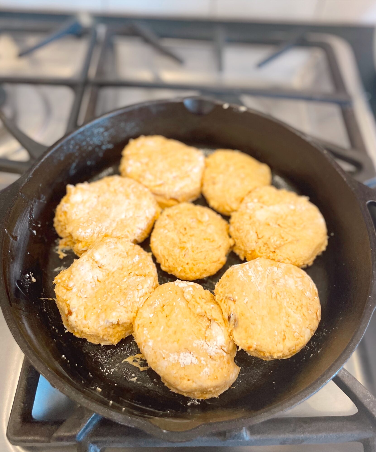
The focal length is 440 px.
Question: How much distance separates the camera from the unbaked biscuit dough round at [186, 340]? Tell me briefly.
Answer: Looks like 27.2 centimetres.

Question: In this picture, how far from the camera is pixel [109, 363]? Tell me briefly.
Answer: 29.3 centimetres or so.

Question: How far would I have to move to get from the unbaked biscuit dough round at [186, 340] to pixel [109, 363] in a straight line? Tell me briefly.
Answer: Straight line: 6.0 centimetres.

